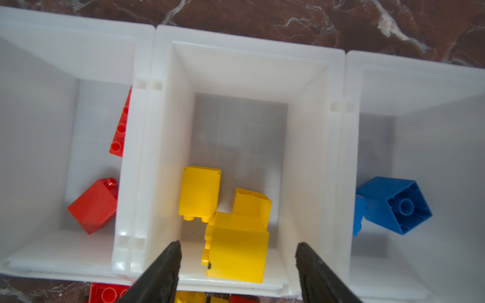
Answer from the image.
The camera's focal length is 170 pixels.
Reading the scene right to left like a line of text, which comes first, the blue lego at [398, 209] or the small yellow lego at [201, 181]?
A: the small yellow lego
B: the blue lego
B: the blue lego
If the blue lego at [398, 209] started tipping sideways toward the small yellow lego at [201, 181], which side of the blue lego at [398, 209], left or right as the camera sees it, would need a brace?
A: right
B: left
B: left
